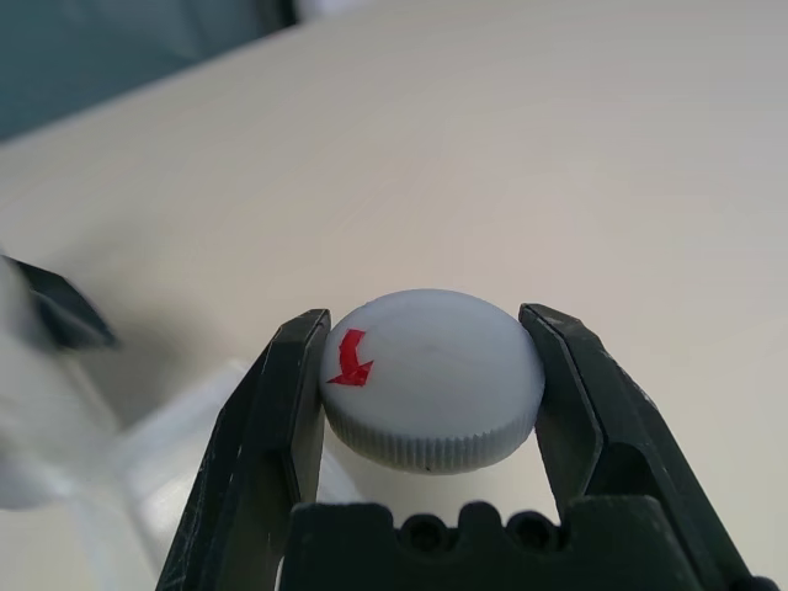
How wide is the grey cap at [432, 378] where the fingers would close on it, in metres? 0.048 m
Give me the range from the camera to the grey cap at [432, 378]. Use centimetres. 10.4 cm
